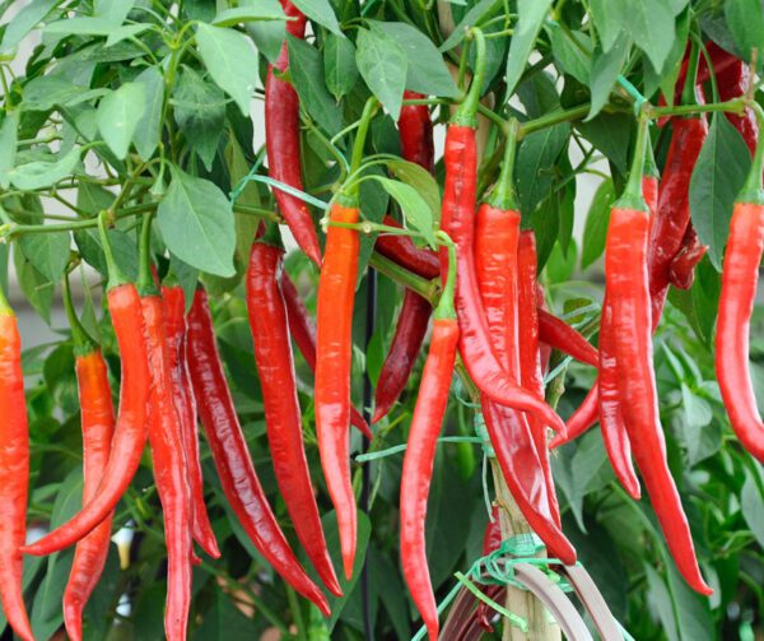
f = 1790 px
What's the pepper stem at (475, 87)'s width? 0.4 cm
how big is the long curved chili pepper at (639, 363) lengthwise 17.5 cm
